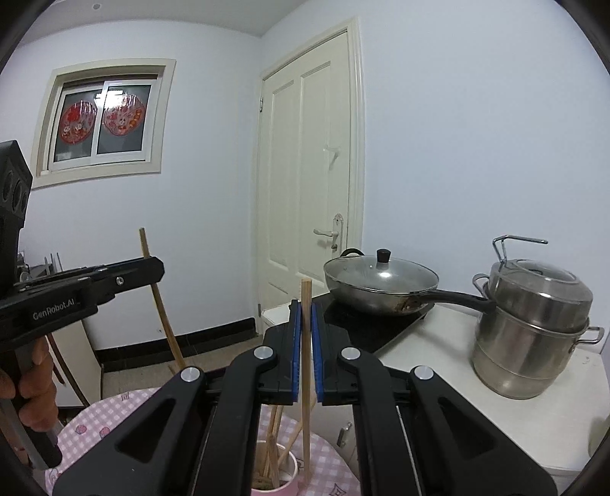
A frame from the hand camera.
**Question:** Quick one: depth of point column 477, row 101? A rough figure will do.
**Answer:** 49cm

**Question:** Based on this photo, what's the distance between point column 444, row 374 and point column 311, row 75? A rough figure will do.
**Answer:** 143cm

**Question:** Say how far point column 231, row 231 is from point column 424, row 239. A rough figure will do.
**Answer:** 132cm

**Question:** Estimate how far point column 477, row 101 lies from point column 372, row 294 in the physical scene. A rough figure will do.
**Answer:** 70cm

**Question:** What's farther from the viewpoint: point column 444, row 374 or point column 424, row 239?
**Answer:** point column 424, row 239

**Question:** What's the distance from my viewpoint to point column 311, row 75? A rough figure will do.
**Answer:** 106cm

